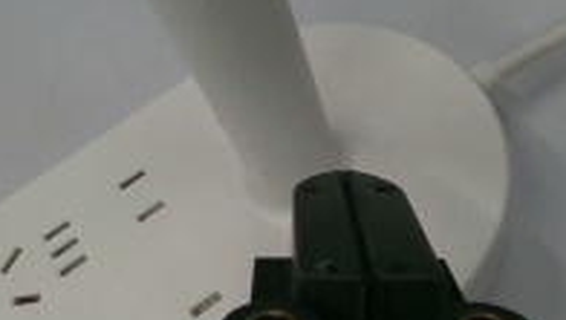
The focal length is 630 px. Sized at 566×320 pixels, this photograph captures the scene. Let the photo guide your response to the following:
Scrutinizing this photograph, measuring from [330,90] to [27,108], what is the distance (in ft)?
0.45

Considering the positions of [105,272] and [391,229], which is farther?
[105,272]

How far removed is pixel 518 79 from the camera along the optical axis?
198 millimetres

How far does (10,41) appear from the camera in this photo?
0.901 ft

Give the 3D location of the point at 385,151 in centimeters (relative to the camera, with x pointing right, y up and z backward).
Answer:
(2.6, 0.2, -16.0)

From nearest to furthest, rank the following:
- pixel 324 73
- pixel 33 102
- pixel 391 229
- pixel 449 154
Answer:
pixel 391 229
pixel 449 154
pixel 324 73
pixel 33 102

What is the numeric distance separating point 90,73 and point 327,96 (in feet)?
0.39

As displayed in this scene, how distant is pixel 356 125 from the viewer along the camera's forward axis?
16.7cm

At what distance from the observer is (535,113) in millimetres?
190

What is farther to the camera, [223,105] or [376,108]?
[376,108]

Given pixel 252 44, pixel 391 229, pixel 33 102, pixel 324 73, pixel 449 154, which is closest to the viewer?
pixel 391 229

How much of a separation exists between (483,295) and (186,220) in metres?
0.08

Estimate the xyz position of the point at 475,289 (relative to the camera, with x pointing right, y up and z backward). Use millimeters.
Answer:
(45, -30, -146)

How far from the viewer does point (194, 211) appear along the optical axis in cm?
16.5

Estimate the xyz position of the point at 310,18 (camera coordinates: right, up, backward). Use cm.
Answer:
(1.0, 5.3, -23.6)

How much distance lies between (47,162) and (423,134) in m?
0.14

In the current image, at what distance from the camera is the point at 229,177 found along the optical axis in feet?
0.55

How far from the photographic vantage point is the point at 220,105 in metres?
0.13

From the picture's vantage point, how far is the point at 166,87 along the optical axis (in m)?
0.23

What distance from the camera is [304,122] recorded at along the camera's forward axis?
135mm

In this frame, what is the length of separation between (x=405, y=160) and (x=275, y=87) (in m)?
0.05

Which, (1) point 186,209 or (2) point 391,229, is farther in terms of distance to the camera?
(1) point 186,209

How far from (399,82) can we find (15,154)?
0.15m
